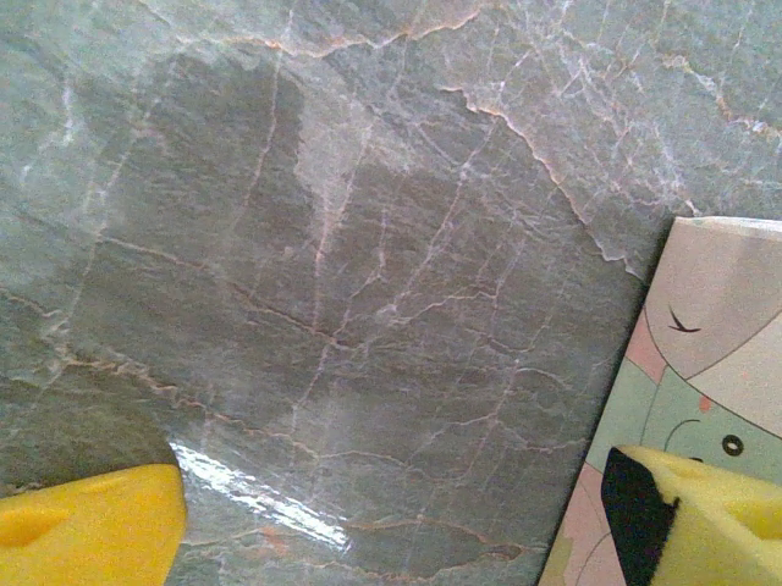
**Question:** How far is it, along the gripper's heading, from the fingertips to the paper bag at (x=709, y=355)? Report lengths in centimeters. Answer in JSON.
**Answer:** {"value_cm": 1.4}

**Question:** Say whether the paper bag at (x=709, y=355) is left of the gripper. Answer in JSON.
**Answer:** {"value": false}

